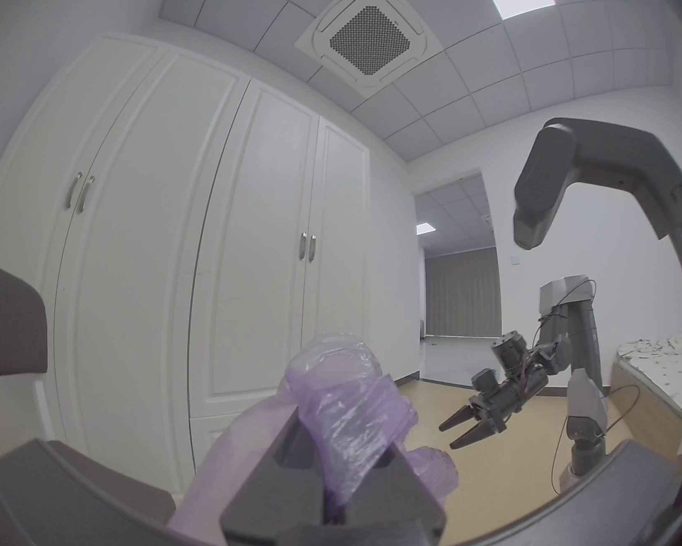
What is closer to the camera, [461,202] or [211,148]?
[211,148]

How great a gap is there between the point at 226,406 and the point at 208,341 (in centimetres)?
22.2

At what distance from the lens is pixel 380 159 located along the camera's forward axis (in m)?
2.431

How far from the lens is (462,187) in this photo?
333.9 centimetres

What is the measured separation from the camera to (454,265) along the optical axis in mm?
5790

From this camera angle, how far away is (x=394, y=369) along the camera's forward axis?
83.85 inches

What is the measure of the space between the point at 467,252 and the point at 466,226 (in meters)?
1.376

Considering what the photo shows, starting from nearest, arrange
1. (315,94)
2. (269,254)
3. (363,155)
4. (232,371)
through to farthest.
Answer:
(232,371)
(269,254)
(363,155)
(315,94)

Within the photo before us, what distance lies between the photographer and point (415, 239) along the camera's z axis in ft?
9.007

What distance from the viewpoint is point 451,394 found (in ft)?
6.016

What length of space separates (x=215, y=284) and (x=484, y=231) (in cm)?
610.2

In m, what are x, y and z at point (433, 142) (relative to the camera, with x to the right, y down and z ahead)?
(1.239, -1.717, 2.480)

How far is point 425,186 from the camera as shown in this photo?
271.4 centimetres

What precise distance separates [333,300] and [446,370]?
8.862 feet

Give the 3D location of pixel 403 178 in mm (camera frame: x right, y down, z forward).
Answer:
(856, -1285, 2759)

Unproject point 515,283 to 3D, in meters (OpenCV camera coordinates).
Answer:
(1.707, 0.097, 1.778)

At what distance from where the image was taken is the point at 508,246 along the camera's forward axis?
1.854 meters

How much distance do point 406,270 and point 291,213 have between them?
6.330 feet

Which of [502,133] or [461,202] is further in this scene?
[461,202]

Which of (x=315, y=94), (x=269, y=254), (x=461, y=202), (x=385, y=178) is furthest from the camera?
(x=461, y=202)

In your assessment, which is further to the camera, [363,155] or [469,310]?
[469,310]

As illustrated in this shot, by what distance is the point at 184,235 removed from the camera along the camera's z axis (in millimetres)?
545

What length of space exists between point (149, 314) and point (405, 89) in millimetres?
2626
